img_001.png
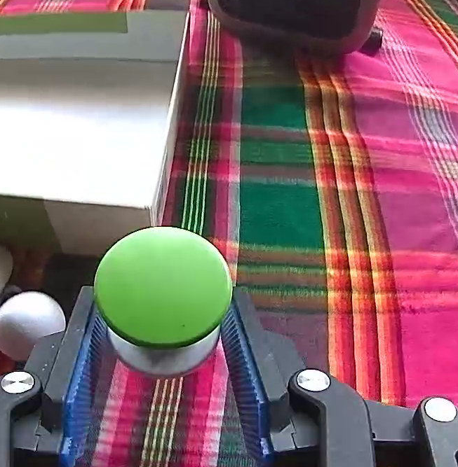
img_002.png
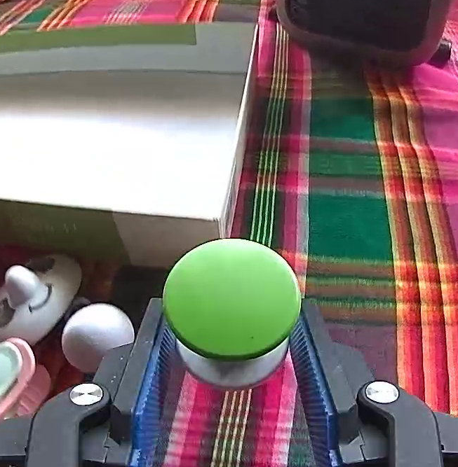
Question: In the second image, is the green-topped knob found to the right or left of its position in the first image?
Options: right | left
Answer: right

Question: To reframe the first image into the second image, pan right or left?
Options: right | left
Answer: left

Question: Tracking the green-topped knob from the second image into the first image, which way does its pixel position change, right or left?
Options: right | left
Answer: left

